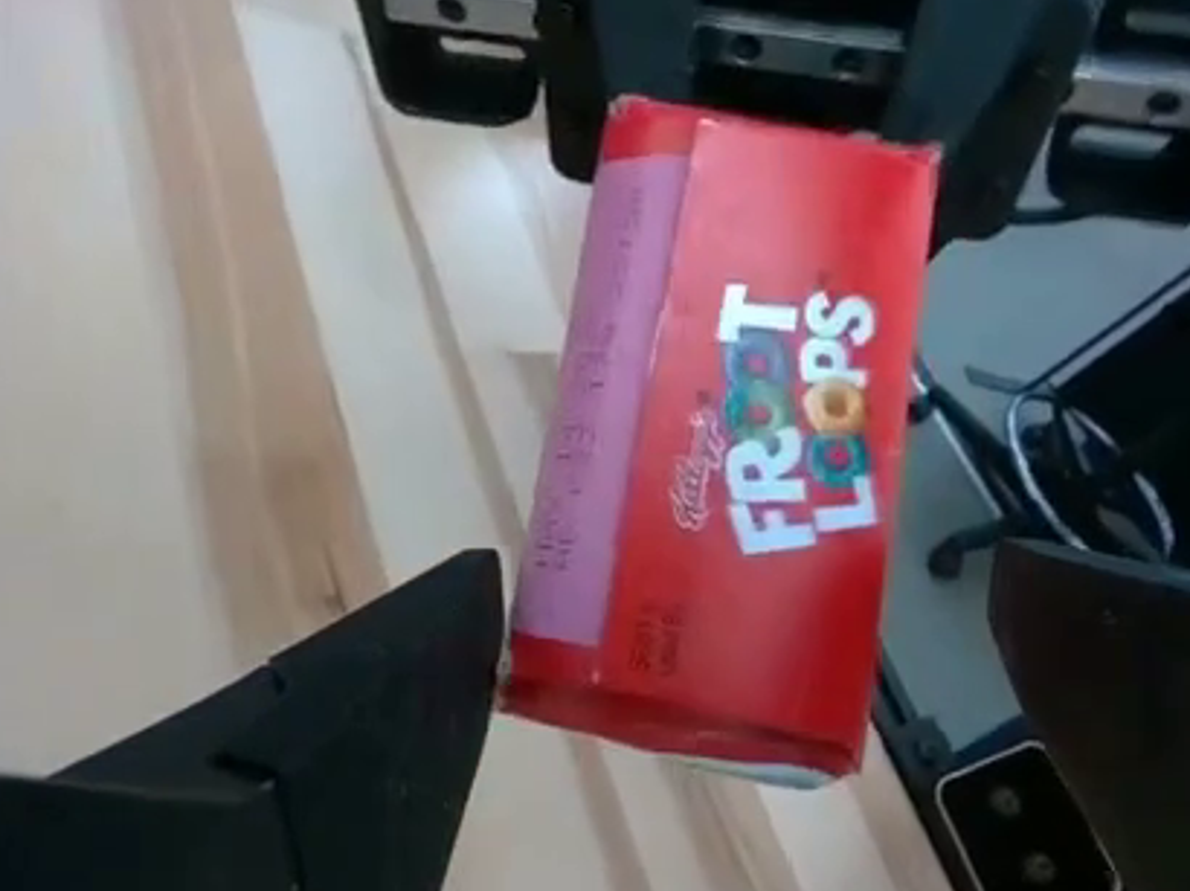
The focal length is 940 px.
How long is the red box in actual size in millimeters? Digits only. 70
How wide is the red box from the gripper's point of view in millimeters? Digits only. 38
